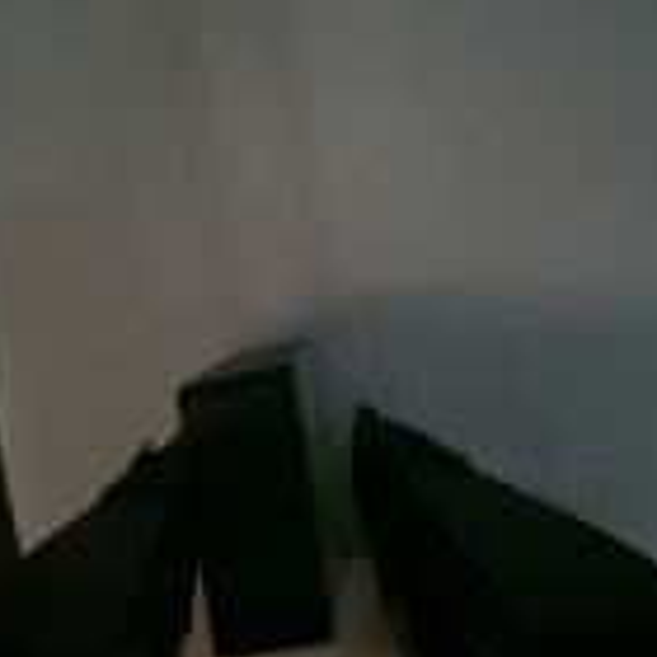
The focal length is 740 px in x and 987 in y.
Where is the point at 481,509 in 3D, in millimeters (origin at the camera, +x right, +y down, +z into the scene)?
(21, 19, 102)

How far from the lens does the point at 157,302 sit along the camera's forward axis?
0.158 meters

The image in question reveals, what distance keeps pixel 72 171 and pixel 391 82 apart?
7.0 cm

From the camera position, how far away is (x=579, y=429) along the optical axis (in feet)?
0.496

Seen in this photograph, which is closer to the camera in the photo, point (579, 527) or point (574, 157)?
point (579, 527)

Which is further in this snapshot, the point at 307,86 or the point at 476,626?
the point at 307,86

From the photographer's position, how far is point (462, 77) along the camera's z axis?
0.488ft

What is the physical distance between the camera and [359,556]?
153 mm

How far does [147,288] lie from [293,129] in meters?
0.040

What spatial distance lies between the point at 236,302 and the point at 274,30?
0.043m

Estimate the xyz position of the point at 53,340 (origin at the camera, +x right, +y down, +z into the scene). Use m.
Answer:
(-0.062, 0.002, 0.161)

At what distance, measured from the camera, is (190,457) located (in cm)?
11.6

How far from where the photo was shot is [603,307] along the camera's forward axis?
5.87 inches

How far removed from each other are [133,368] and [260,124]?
4.8 cm

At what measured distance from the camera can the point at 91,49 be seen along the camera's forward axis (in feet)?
0.512

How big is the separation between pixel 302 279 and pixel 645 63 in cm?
7.1

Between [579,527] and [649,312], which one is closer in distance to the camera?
[579,527]

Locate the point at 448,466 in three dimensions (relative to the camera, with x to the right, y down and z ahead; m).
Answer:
(0.018, 0.016, 0.116)

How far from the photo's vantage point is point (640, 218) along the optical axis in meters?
0.147

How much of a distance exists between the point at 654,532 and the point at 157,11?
0.422 ft

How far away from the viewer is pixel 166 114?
0.155m
